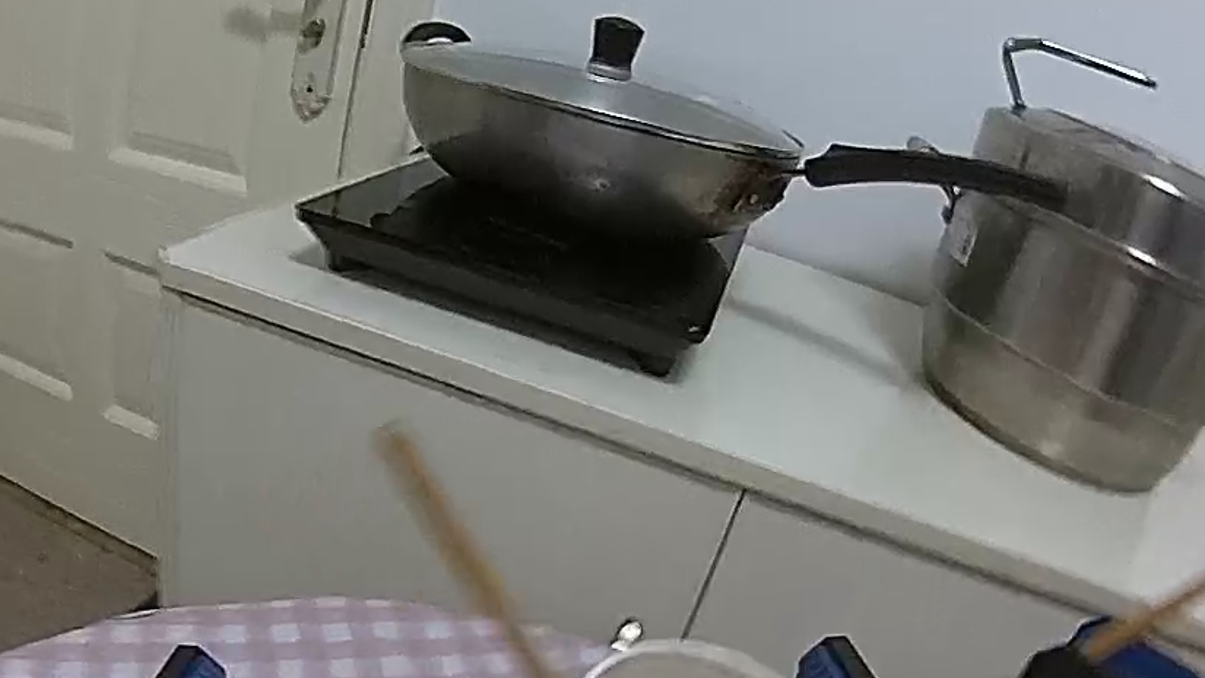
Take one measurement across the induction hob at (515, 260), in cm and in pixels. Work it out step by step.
Actual size ≈ 28.5 cm
Edge pixels: (295, 207), (717, 310)
Size in pixels = √((717 − 295)² + (310 − 207)²) = 434 px
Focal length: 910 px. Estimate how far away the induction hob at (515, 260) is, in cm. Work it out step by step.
Depth = focal length × actual size ÷ size in pixels = 910 × 28.5 ÷ 434 = 59.8 cm
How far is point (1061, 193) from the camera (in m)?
0.471
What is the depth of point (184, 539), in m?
0.661
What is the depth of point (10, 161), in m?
1.213
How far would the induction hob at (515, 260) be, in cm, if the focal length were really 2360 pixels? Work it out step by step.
Depth = focal length × actual size ÷ size in pixels = 2360 × 28.5 ÷ 434 = 155.0 cm
